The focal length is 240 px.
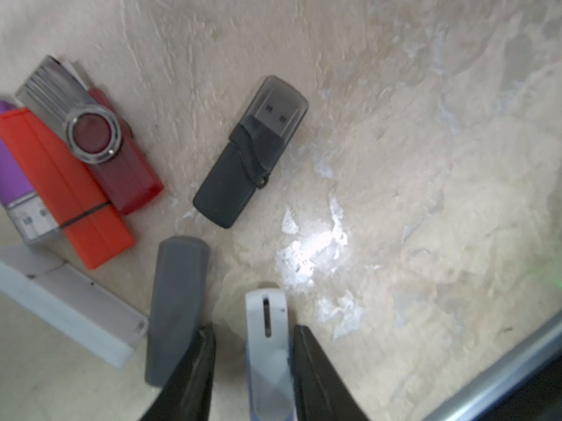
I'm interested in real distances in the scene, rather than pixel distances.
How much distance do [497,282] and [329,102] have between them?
98 millimetres

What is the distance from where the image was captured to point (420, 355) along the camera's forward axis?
0.342 feet

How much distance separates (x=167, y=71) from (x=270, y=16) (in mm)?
41

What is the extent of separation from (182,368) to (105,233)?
0.047 metres

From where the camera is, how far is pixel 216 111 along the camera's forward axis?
0.081 meters

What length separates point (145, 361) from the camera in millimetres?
83

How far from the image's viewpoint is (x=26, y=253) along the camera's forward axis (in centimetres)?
7.2

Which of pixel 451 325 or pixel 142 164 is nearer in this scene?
pixel 142 164

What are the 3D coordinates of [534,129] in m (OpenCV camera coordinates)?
(0.099, -0.030, 0.102)

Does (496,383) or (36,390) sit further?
(496,383)

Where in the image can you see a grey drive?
(174, 309)

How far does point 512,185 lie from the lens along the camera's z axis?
0.103m

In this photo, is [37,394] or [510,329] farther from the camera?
[510,329]

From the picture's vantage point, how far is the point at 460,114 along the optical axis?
0.319 feet

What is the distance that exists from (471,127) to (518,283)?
0.209ft

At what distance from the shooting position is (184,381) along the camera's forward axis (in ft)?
0.205

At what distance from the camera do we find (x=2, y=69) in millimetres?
67

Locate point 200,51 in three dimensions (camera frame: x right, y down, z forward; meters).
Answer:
(-0.029, -0.053, 0.079)

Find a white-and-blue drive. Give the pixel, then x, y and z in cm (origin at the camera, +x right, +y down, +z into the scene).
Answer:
(268, 350), at (-0.5, 4.7, 8.6)
